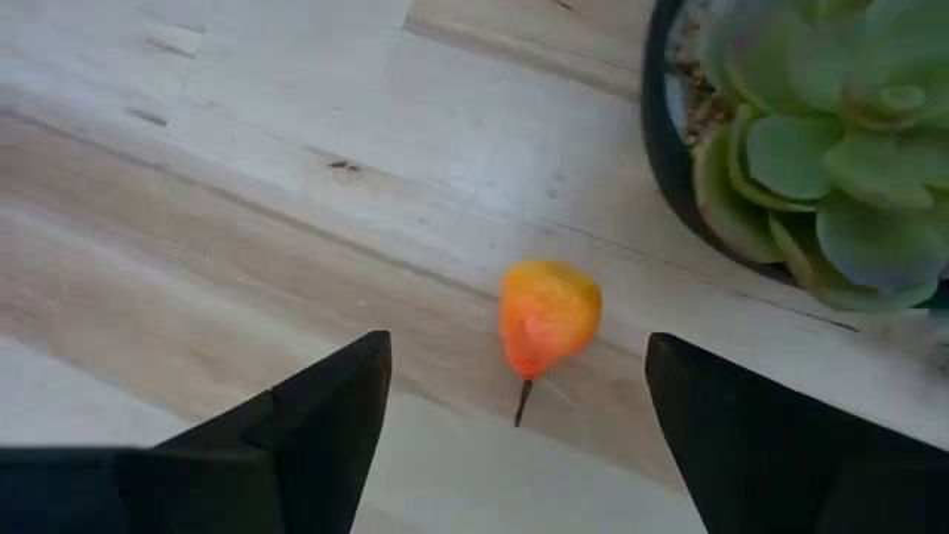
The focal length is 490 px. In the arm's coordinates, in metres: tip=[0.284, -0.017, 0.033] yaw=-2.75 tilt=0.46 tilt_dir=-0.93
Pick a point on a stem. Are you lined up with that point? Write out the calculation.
Stem: at (524, 398)
Going straight down, the gripper lands at: (526, 344)
Gap right in the picture ~ -0.002 m
Gap up in the picture ~ -0.019 m
Picture right, in the arm's axes = (cos(yaw), sin(yaw)) = (cos(-2.75), sin(-2.75)) = (-0.924, -0.382)
Picture up, in the arm's axes = (-sin(yaw), cos(yaw)) = (0.382, -0.924)
Move = gap right * picture right + gap up * picture up = -0.002 * (-0.924, -0.382) + (-0.019) * (0.382, -0.924) = (-0.005, 0.018) m
New position = tip + move = (0.284, -0.017) + (-0.005, 0.018) = (0.279, 0.001) m
Length of the move = sqrt((-0.005)**2 + 0.018**2) = 0.019 m
Lined up (within 0.02 m)? 0.019 < 0.02, so yes
